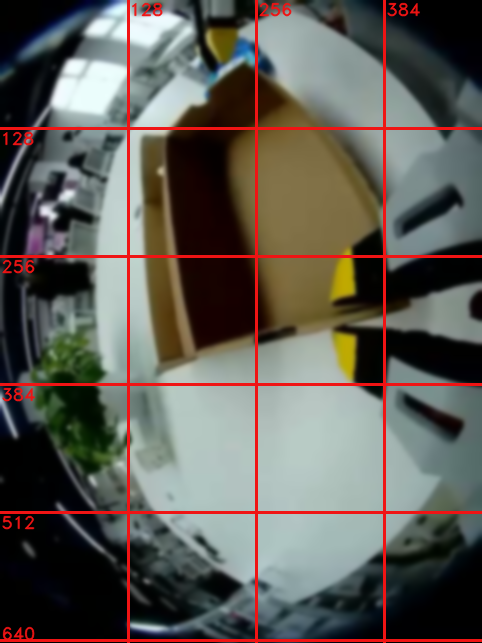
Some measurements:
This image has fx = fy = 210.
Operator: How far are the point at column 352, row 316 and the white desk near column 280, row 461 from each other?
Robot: A string stretched from the point at column 352, row 316 to the white desk near column 280, row 461 would measure 23.1 centimetres.
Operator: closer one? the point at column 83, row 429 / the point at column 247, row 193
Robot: Comparing the point at column 83, row 429 with the point at column 247, row 193, the nearer to the camera is the point at column 247, row 193.
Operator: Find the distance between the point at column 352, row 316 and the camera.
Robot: The distance from the camera to the point at column 352, row 316 comes out to 9.2 centimetres.
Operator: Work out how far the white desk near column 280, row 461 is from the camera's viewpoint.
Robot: The distance between the lens and the white desk near column 280, row 461 is 22.4 centimetres.
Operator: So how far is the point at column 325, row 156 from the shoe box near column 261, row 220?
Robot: The estimated distance from the shoe box near column 261, row 220 to the point at column 325, row 156 is 10.2 centimetres.
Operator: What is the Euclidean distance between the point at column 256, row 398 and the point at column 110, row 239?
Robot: Measured point to point, the point at column 256, row 398 and the point at column 110, row 239 are 74.0 centimetres apart.
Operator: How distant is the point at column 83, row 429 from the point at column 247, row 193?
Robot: In the real scene, the point at column 247, row 193 and the point at column 83, row 429 are separated by 51.4 centimetres, point to point.
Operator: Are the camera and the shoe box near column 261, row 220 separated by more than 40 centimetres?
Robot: no
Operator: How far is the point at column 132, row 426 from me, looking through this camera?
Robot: From the look of it, the point at column 132, row 426 is 64.6 centimetres from the camera.
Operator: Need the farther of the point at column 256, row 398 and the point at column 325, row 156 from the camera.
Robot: Looking at the point at column 256, row 398 and the point at column 325, row 156, the one further back is the point at column 256, row 398.
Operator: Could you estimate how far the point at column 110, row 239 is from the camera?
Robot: The point at column 110, row 239 appears at a camera distance of 64.5 centimetres.
